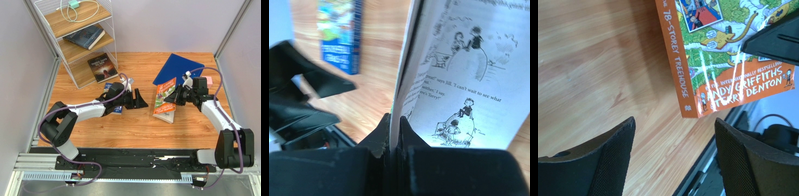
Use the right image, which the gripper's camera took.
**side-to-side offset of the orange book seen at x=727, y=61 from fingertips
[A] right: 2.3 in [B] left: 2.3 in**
A

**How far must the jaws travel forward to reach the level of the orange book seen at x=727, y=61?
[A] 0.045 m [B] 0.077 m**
B

